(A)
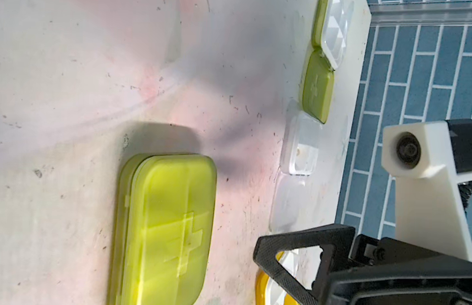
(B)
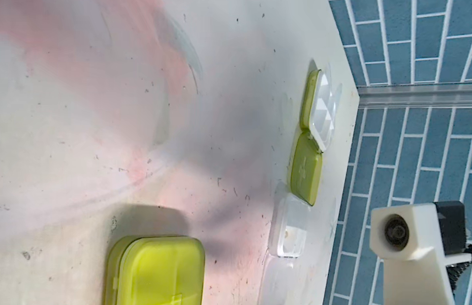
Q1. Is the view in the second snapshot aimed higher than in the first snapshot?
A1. yes

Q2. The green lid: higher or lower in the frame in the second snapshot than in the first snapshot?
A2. lower

